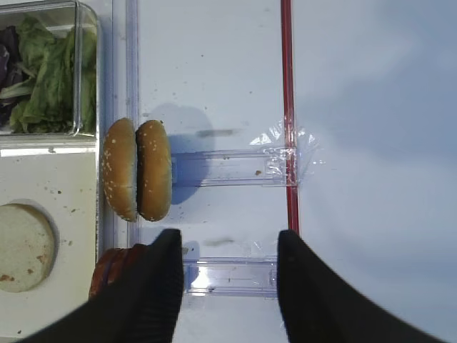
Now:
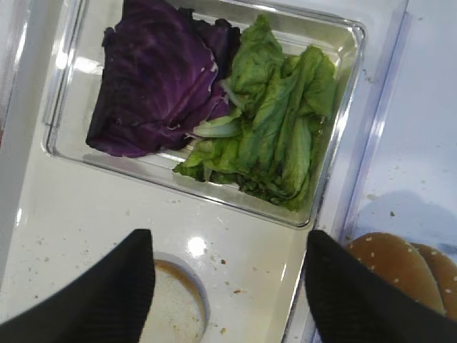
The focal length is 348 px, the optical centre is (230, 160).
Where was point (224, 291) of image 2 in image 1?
[65, 214]
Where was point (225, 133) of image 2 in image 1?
[21, 92]
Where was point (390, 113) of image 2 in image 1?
[142, 56]
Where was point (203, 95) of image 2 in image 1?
[2, 73]
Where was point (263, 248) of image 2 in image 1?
[83, 173]
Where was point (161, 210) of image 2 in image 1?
[10, 169]
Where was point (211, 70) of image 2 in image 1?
[4, 56]
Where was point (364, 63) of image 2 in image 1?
[118, 29]
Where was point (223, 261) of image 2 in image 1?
[59, 192]
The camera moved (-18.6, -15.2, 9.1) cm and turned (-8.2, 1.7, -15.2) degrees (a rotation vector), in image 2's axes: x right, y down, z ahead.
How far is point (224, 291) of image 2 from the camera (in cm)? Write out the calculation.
In image 1: (65, 214)
Lens distortion: small
Corrected for the turn = (65, 214) rotated by (8.2, -1.7, 15.2) degrees = (51, 118)
Shift in x = 51 - 224 = -173 px
Pixels from centre = 51 - 230 = -179 px
Depth = (focal length * move right - pixels from centre * move ahead) / shift = (348 * (-18.6) - (-179) * 9.1) / (-173) = (-6472.8 - (-1628.9)) / (-173) = -4843.9 / (-173) = 28.0 cm
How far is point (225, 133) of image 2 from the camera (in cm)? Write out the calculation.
In image 1: (21, 92)
Lens distortion: small
Corrected for the turn = (21, 92) rotated by (8.2, -1.7, 15.2) degrees = (29, -22)
Shift in x = 29 - 225 = -196 px
Pixels from centre = 29 - 230 = -201 px
Depth = (focal length * move right - pixels from centre * move ahead) / shift = (348 * (-18.6) - (-201) * 9.1) / (-196) = (-6472.8 - (-1829.1)) / (-196) = -4643.7 / (-196) = 23.7 cm
